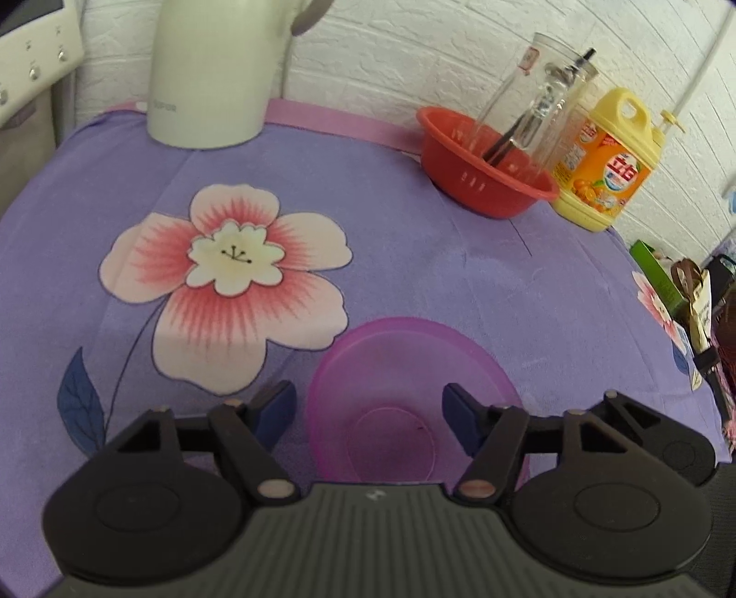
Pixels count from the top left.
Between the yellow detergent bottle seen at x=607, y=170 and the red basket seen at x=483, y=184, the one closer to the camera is the red basket.
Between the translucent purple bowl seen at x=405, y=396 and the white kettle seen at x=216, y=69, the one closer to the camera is the translucent purple bowl.
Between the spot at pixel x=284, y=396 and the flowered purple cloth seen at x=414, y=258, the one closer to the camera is the spot at pixel x=284, y=396.
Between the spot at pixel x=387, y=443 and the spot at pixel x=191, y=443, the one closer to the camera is the spot at pixel x=191, y=443.
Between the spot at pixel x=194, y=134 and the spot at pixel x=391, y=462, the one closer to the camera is the spot at pixel x=391, y=462.
